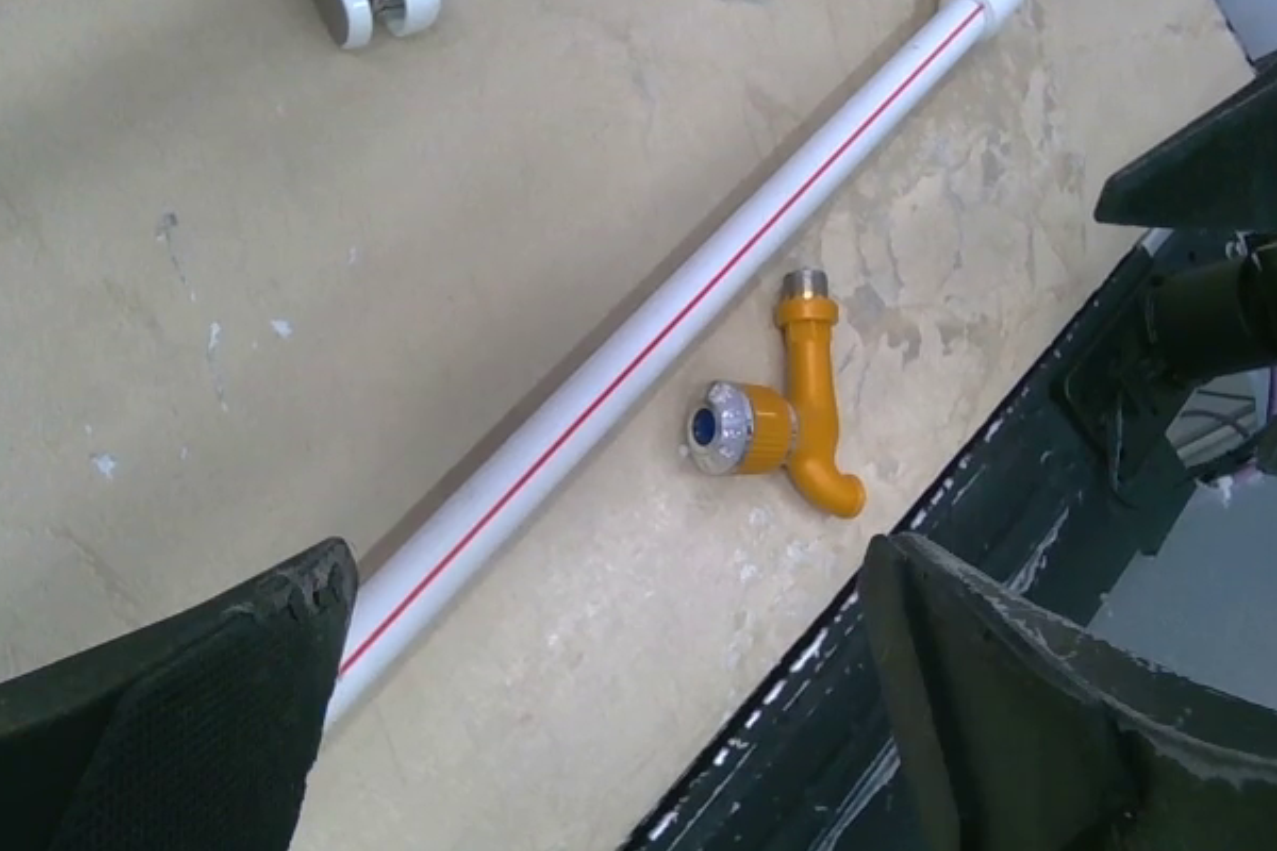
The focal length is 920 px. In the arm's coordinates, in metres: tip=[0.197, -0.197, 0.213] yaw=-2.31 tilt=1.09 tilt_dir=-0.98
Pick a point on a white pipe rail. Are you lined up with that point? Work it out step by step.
White pipe rail: pixel (424, 577)
Where the gripper would land if it went straight down: (418, 578)
Offset right in the picture ≈ 0.002 m
Offset up in the picture ≈ 0.001 m
Picture right, in the arm's axes = (cos(yaw), sin(yaw)) = (cos(-2.31), sin(-2.31)) = (-0.674, -0.739)
Picture up, in the arm's axes = (-sin(yaw), cos(yaw)) = (0.739, -0.674)
Move = offset right * picture right + offset up * picture up = 0.002 * (-0.674, -0.739) + 0.001 * (0.739, -0.674) = (-0.001, -0.002) m
New position = tip + move = (0.197, -0.197) + (-0.001, -0.002) = (0.196, -0.199) m
Distance to move = sqrt((-0.001)^2 + (-0.002)^2) = 0.002 m
Lined up (within 0.02 m)? 0.002 < 0.02, so yes
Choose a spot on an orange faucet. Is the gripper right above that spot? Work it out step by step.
Orange faucet: pixel (756, 428)
Where the gripper would land if it went straight down: (418, 578)
Offset right in the picture ≈ 0.123 m
Offset up in the picture ≈ 0.059 m
Picture right, in the arm's axes = (cos(yaw), sin(yaw)) = (cos(-2.31), sin(-2.31)) = (-0.674, -0.739)
Picture up, in the arm's axes = (-sin(yaw), cos(yaw)) = (0.739, -0.674)
Move = offset right * picture right + offset up * picture up = 0.123 * (-0.674, -0.739) + 0.059 * (0.739, -0.674) = (-0.039, -0.131) m
New position = tip + move = (0.197, -0.197) + (-0.039, -0.131) = (0.158, -0.328) m
Distance to move = sqrt((-0.039)^2 + (-0.131)^2) = 0.137 m
Lined up (within 0.02 m)? 0.137 >= 0.02, so no
